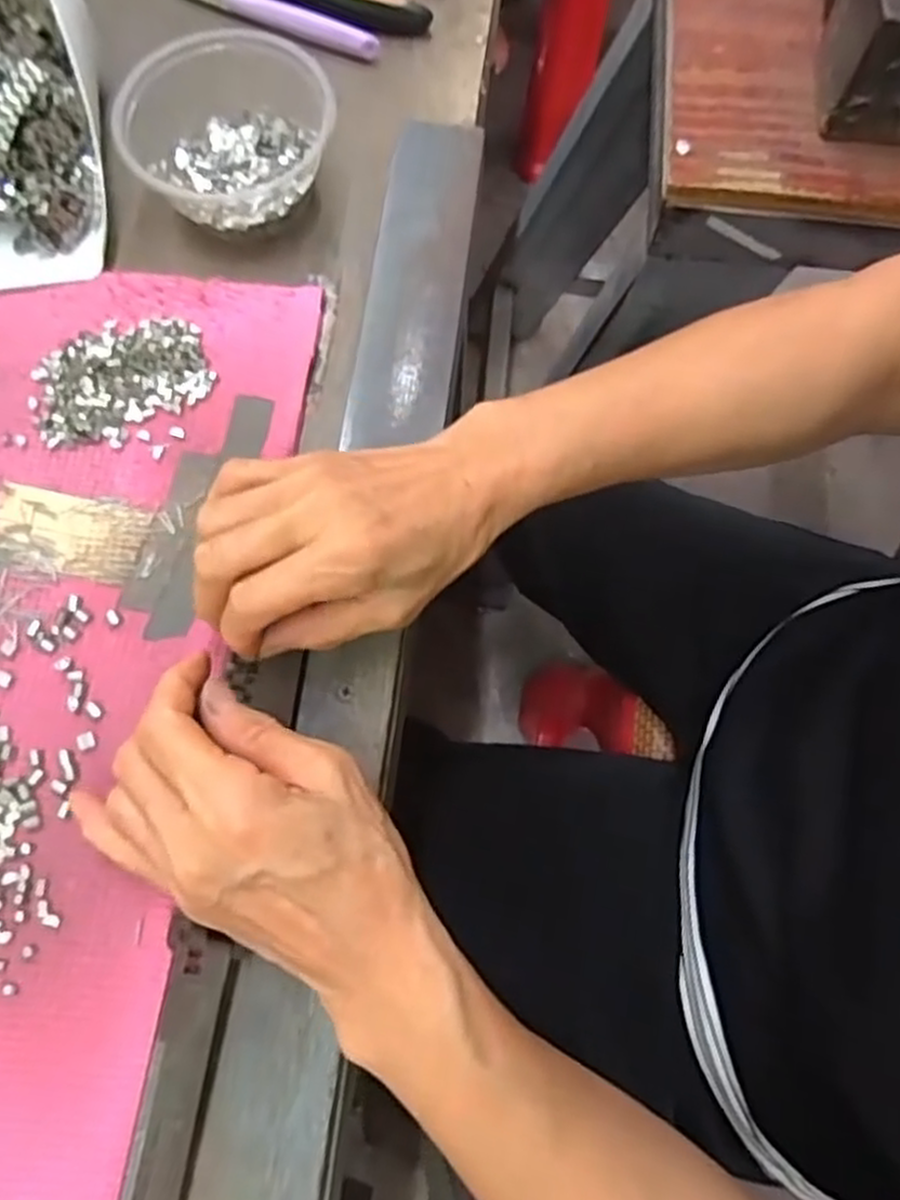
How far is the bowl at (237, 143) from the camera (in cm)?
41.3
